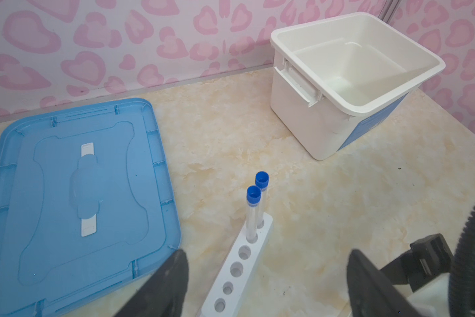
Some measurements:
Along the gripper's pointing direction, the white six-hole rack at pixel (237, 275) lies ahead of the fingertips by 12.6 cm.
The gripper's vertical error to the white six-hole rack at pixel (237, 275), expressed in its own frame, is 20.2 cm down.
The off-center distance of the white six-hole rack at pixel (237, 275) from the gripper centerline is 3.4 cm left.
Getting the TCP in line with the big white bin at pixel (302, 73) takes 6.8 cm right and 0.3 cm up.
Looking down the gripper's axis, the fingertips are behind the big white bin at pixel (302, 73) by 31.9 cm.
